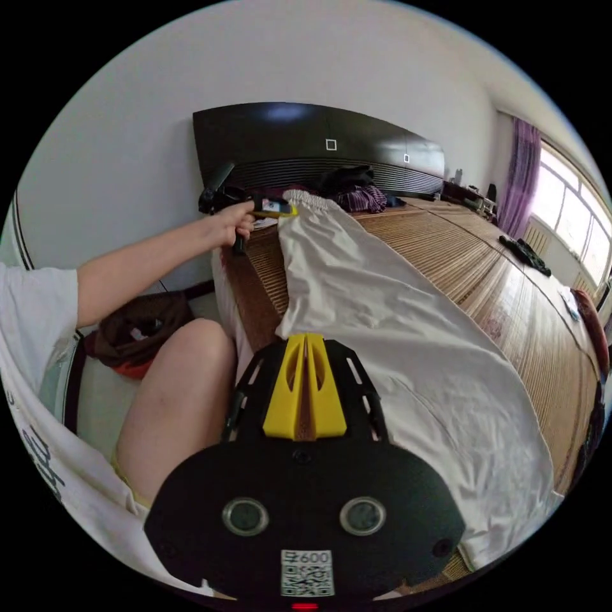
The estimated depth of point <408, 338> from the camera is 304 mm.
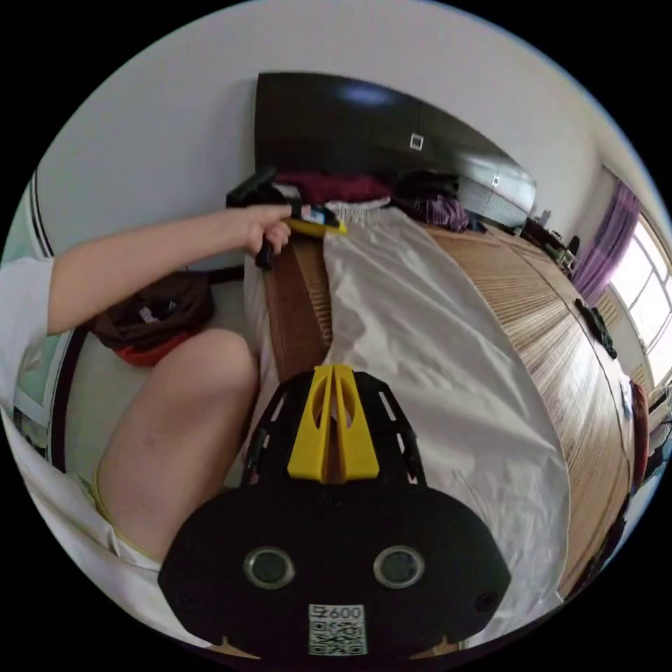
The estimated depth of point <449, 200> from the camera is 691 mm.
